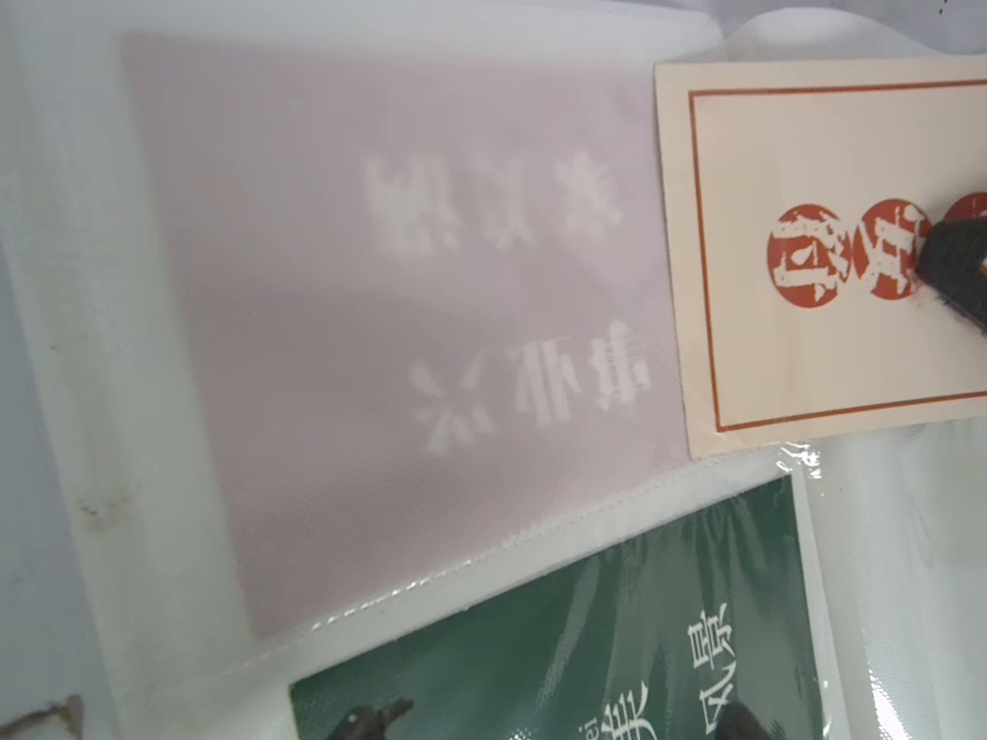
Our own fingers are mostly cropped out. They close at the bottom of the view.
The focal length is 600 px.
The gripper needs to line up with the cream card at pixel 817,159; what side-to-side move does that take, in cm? Right: 8.3 cm.
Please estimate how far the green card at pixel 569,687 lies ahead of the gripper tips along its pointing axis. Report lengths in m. 0.035 m.
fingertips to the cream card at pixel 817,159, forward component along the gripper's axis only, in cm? 12.1 cm.
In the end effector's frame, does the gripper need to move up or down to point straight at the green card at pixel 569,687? Down.
